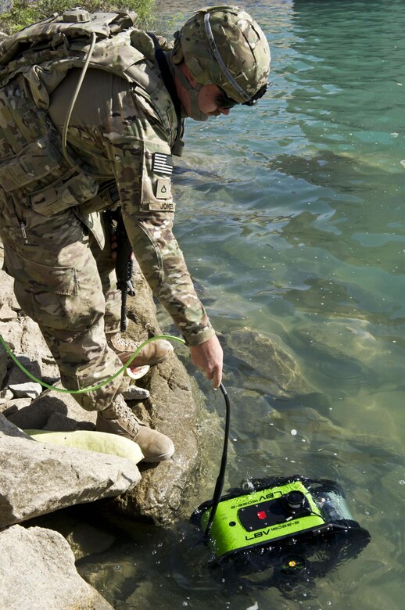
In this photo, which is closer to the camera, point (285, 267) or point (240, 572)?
point (240, 572)

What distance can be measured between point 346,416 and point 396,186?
4446mm

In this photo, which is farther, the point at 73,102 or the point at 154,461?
the point at 154,461

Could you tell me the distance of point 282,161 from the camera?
9555 mm

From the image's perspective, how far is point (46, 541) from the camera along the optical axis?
2951mm

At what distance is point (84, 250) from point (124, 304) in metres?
0.72

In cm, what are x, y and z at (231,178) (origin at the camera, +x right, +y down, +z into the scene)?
(40, -175, 909)

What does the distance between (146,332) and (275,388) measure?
109cm

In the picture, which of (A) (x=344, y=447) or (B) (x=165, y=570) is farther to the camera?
(A) (x=344, y=447)

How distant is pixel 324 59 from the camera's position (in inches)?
621

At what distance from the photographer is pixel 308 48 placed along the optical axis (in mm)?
17141

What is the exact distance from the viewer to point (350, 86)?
1334 cm

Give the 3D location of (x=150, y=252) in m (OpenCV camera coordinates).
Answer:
(-0.24, -0.24, 3.00)

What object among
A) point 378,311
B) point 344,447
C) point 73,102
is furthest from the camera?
point 378,311

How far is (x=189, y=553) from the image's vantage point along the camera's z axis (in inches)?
142

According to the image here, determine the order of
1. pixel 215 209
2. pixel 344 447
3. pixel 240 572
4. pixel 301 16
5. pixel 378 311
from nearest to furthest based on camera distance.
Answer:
pixel 240 572 → pixel 344 447 → pixel 378 311 → pixel 215 209 → pixel 301 16

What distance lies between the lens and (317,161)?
9.46m

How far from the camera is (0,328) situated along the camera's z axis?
4.63 m

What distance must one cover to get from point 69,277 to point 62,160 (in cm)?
59

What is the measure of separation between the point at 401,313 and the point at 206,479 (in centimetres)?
270

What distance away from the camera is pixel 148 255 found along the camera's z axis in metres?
3.01

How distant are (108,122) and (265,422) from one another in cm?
263

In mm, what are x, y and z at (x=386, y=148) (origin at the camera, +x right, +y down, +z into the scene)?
(2731, -2313, 9711)
